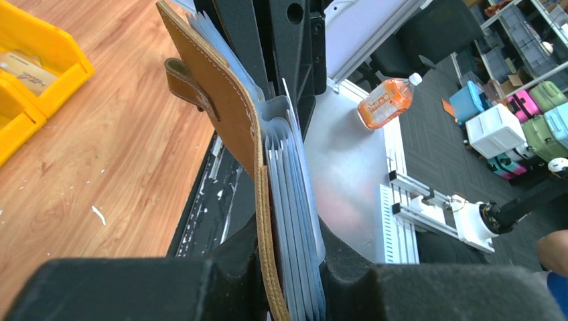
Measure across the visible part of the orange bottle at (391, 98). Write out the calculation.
Actual size ≈ 10.3 cm
Edges: (380, 83), (401, 113)
Size in the image = √((401 − 380)² + (113 − 83)²) = 37 px
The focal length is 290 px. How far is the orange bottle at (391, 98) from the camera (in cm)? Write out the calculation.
Distance from the camera = focal length × actual size / size in the image = 290 × 10.3 / 37 = 80.7 cm
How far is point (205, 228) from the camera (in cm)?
49.1
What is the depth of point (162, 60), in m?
0.59
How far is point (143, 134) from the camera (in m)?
0.50
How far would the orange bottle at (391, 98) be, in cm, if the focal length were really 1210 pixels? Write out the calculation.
Distance from the camera = focal length × actual size / size in the image = 1210 × 10.3 / 37 = 336.8 cm
